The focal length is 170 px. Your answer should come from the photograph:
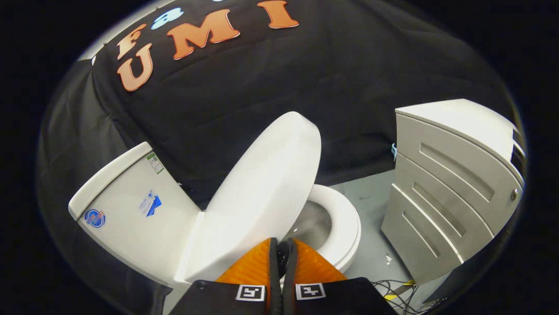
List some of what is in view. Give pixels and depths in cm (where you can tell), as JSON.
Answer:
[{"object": "seat ring", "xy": [345, 222]}, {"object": "bowl", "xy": [314, 220]}, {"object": "grey floor", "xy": [374, 207], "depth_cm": 75.3}]

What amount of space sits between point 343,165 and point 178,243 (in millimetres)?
1078

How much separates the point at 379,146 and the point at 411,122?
0.87 metres

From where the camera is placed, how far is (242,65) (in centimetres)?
77.1

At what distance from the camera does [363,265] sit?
1.556 ft

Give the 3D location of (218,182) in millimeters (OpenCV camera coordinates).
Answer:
(-439, 202, 1139)

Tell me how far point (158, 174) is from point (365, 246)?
86.4 centimetres

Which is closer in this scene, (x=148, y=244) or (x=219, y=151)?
(x=148, y=244)

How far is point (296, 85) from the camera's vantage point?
851mm

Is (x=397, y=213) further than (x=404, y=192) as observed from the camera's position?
Yes

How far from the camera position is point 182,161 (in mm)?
1037

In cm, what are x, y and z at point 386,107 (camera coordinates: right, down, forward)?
(71.4, -40.7, 92.2)

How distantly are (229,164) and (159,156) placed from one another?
22.13 inches

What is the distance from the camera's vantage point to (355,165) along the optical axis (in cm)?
112.3

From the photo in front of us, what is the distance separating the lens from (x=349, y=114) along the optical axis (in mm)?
946

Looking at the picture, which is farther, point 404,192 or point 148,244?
point 404,192

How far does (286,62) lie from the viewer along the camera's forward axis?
783mm

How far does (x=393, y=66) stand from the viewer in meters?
0.76
